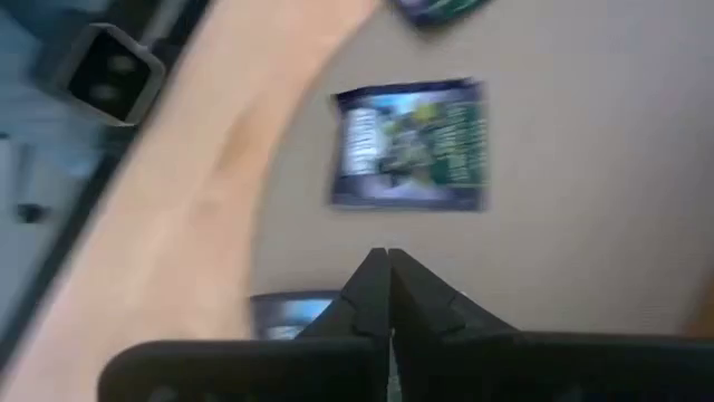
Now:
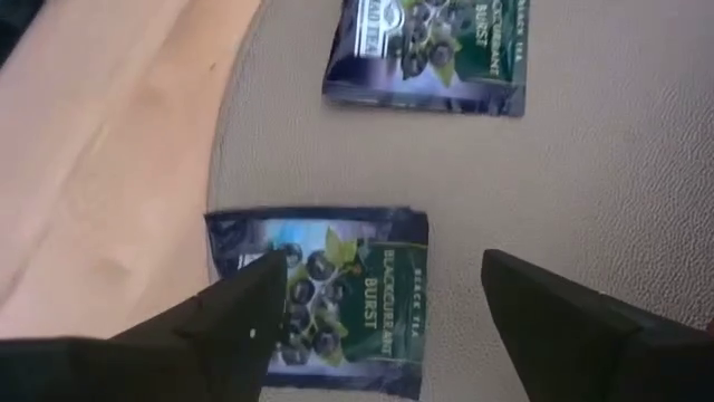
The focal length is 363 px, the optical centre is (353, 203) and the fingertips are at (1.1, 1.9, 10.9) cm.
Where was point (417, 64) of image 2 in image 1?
[401, 176]
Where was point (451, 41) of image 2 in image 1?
[427, 157]
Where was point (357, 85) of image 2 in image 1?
[357, 195]
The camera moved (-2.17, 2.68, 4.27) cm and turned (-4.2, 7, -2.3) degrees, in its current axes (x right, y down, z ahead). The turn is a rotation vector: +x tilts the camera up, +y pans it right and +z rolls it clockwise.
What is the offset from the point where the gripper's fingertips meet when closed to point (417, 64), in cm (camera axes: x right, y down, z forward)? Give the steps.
In image 1: (401, 176)
Lens distortion: small
Corrected for the turn = (401, 176) rotated by (4.2, -7, 2.3) degrees = (358, 150)
Parallax in y = 150 − 64 = 86 px
Pixels from centre = 150 − 203 = -53 px
Depth = (focal length × move down − pixels from centre × move ahead) / parallax = (363 × 2.68 − (-53) × 4.27) / 86 = (972.84 − (-226.31)) / 86 = 1199.15 / 86 = 13.9 cm
Right of the camera = (x − centre x) × depth / focal length = (417 − 353) × 13.9 / 363 = 2.5 cm
Down from the camera = (y − centre y) × depth / focal length = (64 − 203) × 13.9 / 363 = -5.3 cm
Offset = (right, down, depth) − fingertips = (2.5, -5.3, 13.9) − (1.1, 1.9, 10.9) = (1.4, -7.2, 3.0) cm
Between the fingers? no
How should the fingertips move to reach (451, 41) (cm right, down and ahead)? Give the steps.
In image 1: (427, 157)
Lens distortion: small
Corrected for the turn = (427, 157) rotated by (4.2, -7, 2.3) degrees = (385, 133)
Parallax in y = 133 − 41 = 92 px
Pixels from centre = 133 − 203 = -70 px
Depth = (focal length × move down − pixels from centre × move ahead) / parallax = (363 × 2.68 − (-70) × 4.27) / 92 = (972.84 − (-298.9)) / 92 = 1271.74 / 92 = 13.8 cm
Right of the camera = (x − centre x) × depth / focal length = (451 − 353) × 13.8 / 363 = 3.7 cm
Down from the camera = (y − centre y) × depth / focal length = (41 − 203) × 13.8 / 363 = -6.2 cm
Offset = (right, down, depth) − fingertips = (3.7, -6.2, 13.8) − (1.1, 1.9, 10.9) = (2.6, -8.1, 2.9) cm
Between the fingers? no
